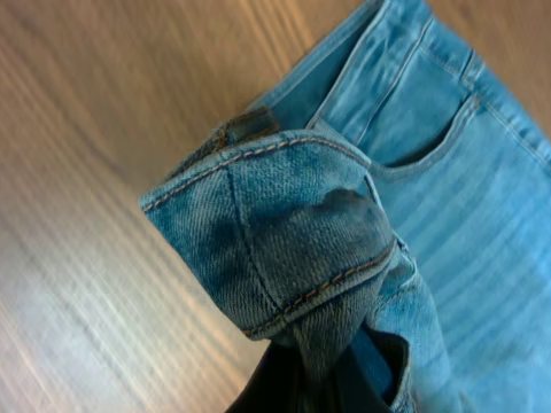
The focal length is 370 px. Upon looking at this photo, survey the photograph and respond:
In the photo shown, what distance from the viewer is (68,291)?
0.930 feet

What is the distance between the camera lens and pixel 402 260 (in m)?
0.291

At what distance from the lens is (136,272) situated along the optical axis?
285 mm

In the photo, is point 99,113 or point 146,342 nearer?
point 99,113

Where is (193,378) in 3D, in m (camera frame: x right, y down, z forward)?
(-0.064, 0.135, 0.298)

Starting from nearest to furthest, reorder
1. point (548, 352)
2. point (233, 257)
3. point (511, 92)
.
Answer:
point (233, 257) → point (511, 92) → point (548, 352)

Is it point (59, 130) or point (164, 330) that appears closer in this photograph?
point (59, 130)

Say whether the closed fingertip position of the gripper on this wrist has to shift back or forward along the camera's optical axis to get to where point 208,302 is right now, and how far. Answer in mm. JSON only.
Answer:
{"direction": "forward", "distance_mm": 197}

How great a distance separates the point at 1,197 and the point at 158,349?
153 mm

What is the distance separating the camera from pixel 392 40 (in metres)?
0.272

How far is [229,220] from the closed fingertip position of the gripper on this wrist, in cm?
3.6

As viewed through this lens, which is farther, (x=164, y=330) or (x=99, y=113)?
(x=164, y=330)

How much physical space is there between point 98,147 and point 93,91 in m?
0.038

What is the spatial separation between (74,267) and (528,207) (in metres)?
0.362

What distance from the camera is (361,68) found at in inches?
10.75

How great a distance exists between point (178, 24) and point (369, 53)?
0.137 meters

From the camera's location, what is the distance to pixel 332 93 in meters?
0.274

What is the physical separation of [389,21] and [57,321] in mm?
329

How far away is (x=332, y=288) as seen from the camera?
8.8cm

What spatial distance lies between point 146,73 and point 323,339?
24.4 cm

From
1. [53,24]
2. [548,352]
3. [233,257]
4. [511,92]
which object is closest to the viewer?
[233,257]

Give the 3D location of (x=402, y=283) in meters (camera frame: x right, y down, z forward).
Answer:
(0.103, 0.063, 0.292)

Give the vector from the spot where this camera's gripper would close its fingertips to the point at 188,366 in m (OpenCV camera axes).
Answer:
(-0.075, 0.091, 0.202)

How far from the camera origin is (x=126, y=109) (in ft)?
0.884

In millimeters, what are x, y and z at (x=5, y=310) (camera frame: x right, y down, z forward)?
(-191, 74, 283)

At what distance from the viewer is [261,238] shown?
0.093m

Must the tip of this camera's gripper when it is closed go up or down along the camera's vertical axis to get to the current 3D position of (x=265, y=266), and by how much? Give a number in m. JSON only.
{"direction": "up", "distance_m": 0.020}
